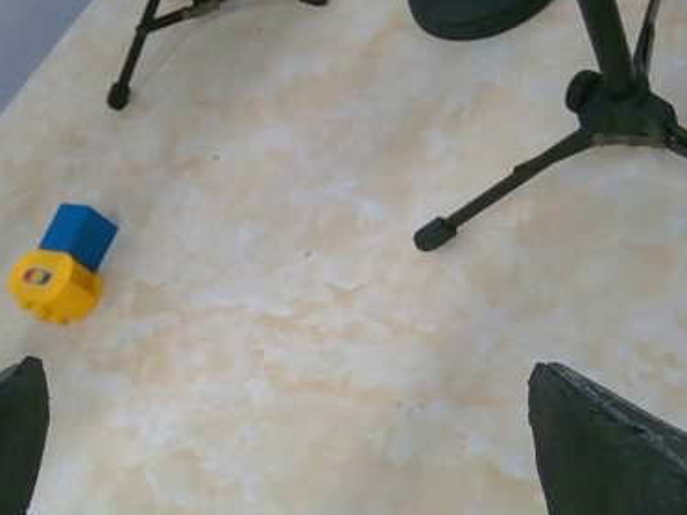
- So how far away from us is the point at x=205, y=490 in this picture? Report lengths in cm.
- Depth: 43.2 centimeters.
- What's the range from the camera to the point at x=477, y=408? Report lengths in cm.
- Around 38.8 centimeters.
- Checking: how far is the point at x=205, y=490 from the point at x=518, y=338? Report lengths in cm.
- That's roughly 18.6 centimeters.
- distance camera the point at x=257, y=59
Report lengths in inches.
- It's about 23.9 inches away.
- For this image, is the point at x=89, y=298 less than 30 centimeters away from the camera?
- no
